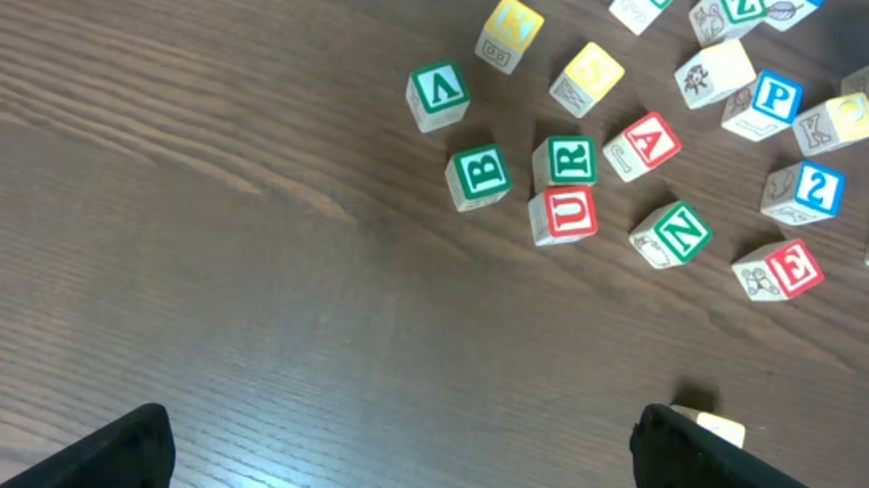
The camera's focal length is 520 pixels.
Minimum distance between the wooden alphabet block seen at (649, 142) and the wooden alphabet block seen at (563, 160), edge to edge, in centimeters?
1.9 centimeters
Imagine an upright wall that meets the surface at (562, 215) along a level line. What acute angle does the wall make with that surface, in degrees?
87 deg
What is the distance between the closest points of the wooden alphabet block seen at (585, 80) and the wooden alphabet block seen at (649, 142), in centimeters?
2.5 centimeters
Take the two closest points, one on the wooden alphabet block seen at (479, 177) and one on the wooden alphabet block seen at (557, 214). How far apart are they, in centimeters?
1.8 centimeters
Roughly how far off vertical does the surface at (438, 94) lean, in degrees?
88 deg
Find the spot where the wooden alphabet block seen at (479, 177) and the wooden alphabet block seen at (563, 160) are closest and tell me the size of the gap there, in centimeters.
2.4 centimeters
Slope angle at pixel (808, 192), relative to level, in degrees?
3 deg
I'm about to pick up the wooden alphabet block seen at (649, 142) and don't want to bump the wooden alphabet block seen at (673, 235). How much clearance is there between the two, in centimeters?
2.4 centimeters
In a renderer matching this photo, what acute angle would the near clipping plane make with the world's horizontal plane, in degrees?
13 deg
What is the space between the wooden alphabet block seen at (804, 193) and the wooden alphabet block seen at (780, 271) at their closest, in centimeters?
1.9 centimeters
